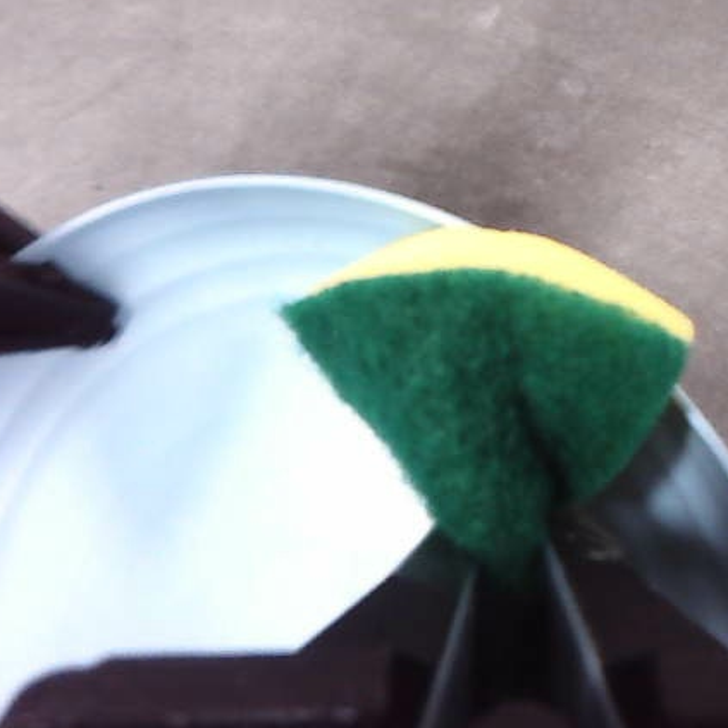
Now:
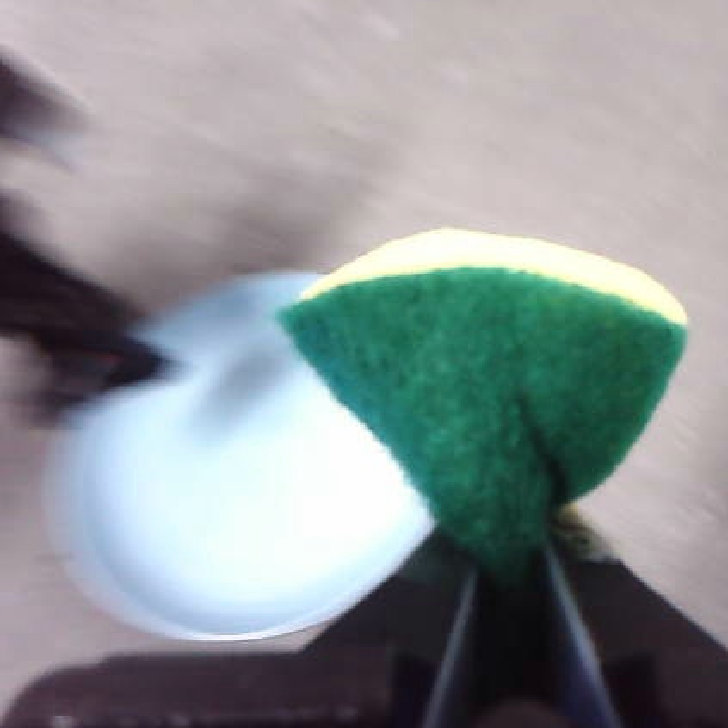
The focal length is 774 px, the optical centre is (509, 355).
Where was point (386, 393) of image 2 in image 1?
moved
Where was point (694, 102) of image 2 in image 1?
out of view
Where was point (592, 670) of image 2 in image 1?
on the gripper
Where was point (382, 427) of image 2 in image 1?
moved
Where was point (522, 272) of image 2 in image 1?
moved
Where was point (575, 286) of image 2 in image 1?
moved
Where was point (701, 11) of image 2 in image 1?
out of view
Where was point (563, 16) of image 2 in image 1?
out of view
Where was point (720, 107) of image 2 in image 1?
out of view
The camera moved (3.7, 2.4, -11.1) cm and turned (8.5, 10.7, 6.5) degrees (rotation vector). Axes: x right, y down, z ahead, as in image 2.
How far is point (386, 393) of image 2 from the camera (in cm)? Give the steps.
Match in image 1: it moved, so can't triangulate
Depth: about 10.2 cm
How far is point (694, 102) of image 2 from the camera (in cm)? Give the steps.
Match in image 1: out of view, so can't triangulate
Depth: about 53.0 cm
